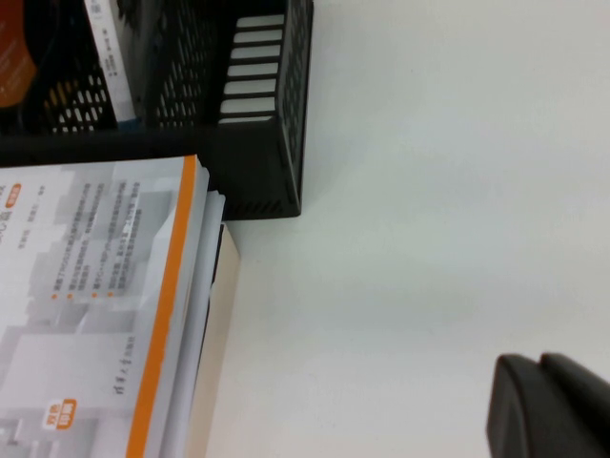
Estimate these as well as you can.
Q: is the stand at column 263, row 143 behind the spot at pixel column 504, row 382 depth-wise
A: yep
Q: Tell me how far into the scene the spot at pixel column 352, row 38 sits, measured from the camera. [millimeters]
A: 522 millimeters
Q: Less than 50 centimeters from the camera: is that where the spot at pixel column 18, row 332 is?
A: yep
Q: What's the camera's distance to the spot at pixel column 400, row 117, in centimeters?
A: 45.7 centimeters
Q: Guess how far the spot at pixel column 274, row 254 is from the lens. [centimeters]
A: 39.3 centimeters
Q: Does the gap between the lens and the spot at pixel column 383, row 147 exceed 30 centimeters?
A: yep
